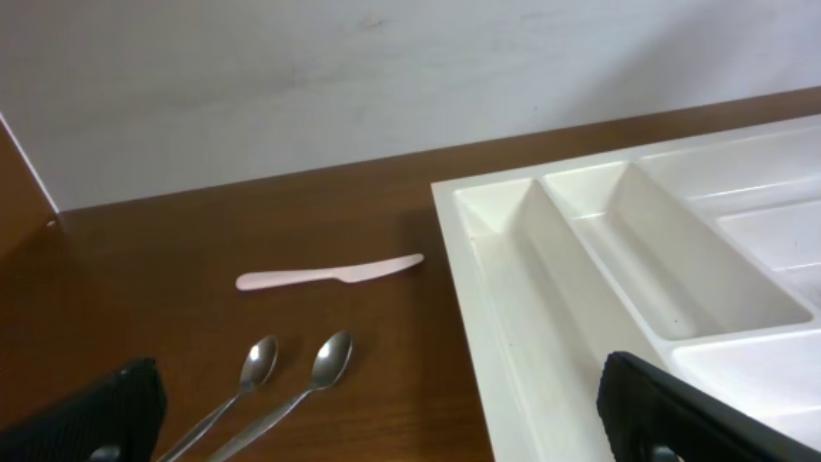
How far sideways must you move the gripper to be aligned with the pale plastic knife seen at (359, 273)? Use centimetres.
2.2 centimetres left
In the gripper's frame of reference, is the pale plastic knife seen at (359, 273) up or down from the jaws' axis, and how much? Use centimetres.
15.4 centimetres down
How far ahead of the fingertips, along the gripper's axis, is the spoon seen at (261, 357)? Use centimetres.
18.2 centimetres
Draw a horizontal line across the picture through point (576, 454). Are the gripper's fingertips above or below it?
above
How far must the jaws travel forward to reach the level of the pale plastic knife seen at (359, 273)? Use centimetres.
27.7 centimetres
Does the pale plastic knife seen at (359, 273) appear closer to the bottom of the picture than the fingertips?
no
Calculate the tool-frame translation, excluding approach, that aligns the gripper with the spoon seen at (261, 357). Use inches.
3.5 inches left; 6.5 inches down
